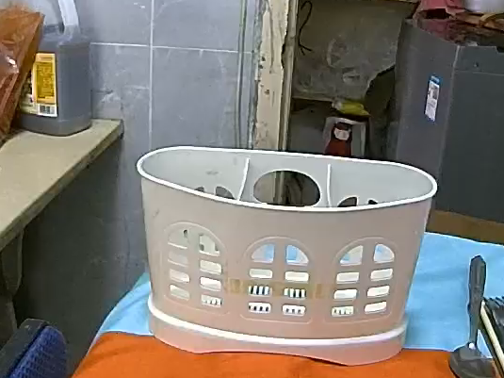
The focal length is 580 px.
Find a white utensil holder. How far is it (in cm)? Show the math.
Location: (313, 280)
Opposite edges: (146, 244), (413, 265)
Size in the image = √((413 - 146)² + (265 - 244)²) = 268 px
Physical size ≈ 17.2 cm
Depth = focal length × physical size / size in the image = 580 × 17.2 / 268 = 37.2 cm
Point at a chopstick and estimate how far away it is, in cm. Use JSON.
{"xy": [485, 319], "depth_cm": 44.0}
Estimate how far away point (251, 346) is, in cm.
37.5
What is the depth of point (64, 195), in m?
0.929
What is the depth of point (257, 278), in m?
0.354
